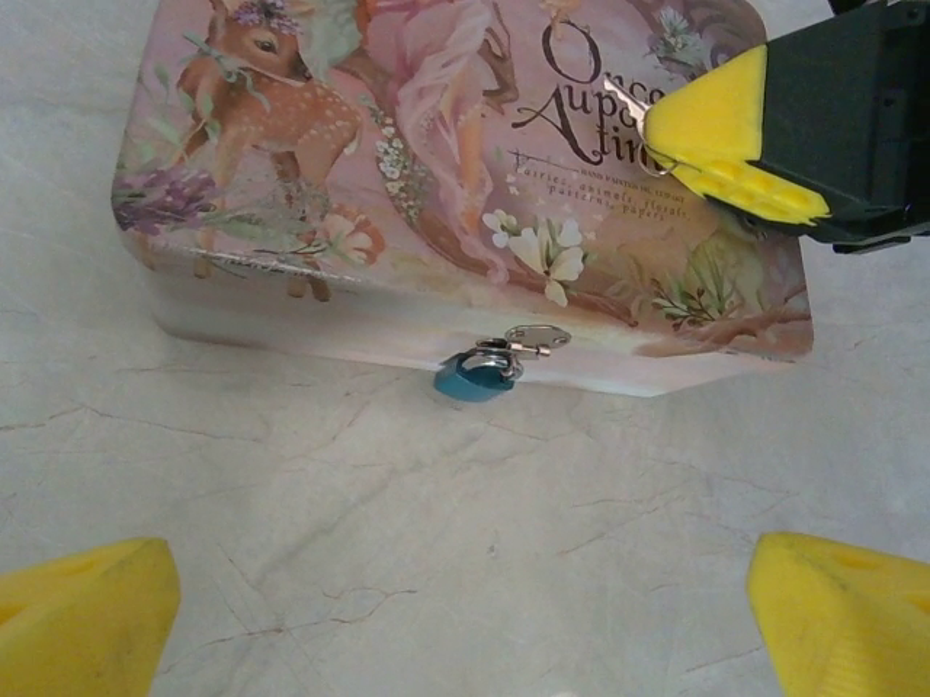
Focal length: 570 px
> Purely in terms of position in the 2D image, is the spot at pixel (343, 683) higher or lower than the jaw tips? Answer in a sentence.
In the 2D image, the spot at pixel (343, 683) appears lower than the jaw tips.
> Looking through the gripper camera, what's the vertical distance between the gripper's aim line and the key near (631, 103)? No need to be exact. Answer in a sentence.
Moving 6 cm up aligns it.
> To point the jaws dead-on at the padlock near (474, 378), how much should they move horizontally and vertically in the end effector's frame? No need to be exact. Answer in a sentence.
The gripper should go 1 cm right and 3 cm down.
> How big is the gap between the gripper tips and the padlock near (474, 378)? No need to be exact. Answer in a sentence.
I'd put it at 12 cm.
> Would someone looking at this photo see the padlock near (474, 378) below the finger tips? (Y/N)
N.
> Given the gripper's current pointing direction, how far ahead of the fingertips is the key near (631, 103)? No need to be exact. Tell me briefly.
Close to 17 cm.
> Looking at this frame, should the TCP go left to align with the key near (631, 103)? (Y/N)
N
